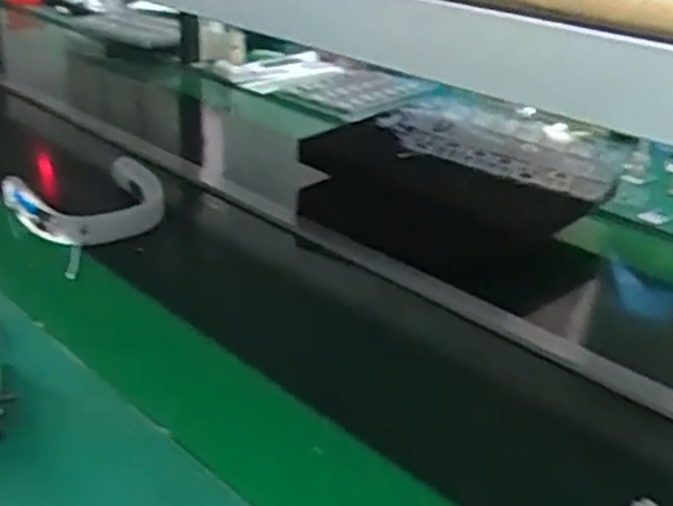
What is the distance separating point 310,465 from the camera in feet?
2.577

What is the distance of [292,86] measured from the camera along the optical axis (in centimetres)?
183.0

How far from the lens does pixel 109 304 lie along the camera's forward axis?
99.7 cm

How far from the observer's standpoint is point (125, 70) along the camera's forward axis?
2098 mm

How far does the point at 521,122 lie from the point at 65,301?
85.0cm

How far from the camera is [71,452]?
715 mm

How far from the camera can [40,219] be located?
1.119 m

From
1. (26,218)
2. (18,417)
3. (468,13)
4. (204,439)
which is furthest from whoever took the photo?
(26,218)

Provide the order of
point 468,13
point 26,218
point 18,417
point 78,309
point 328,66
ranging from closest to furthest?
point 468,13 < point 18,417 < point 78,309 < point 26,218 < point 328,66

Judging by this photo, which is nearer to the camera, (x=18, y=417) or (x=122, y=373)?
(x=18, y=417)

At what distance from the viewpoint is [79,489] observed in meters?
0.685

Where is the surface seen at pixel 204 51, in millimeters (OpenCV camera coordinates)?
(-342, -521, 2013)

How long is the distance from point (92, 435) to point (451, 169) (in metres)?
0.745

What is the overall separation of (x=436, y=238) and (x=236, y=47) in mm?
954

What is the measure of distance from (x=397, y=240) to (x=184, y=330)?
44.7 cm

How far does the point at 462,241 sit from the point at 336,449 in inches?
21.55

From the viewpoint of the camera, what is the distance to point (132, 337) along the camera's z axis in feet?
3.129

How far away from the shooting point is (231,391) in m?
0.860

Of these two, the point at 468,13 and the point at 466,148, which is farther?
the point at 466,148

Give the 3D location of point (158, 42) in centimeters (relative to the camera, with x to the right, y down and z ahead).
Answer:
(-45.0, -53.4, 197.1)

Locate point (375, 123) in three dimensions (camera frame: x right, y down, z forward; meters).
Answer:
(0.070, -0.233, 1.413)

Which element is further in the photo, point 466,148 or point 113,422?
point 466,148

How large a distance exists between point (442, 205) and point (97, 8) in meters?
1.456
